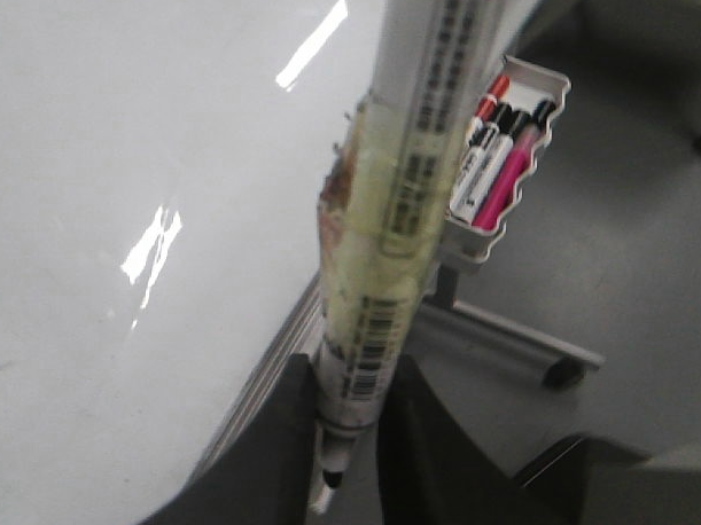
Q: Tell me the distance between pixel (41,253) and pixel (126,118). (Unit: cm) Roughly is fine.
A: Around 5 centimetres, point to point.
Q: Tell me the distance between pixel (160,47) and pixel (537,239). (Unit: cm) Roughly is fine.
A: Around 119 centimetres, point to point.
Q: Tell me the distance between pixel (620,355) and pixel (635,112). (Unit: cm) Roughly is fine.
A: Around 69 centimetres, point to point.
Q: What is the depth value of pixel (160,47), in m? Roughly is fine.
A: Roughly 0.20 metres.
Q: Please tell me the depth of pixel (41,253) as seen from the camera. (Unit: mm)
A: It's about 171 millimetres away.
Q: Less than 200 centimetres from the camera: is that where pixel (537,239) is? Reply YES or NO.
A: YES
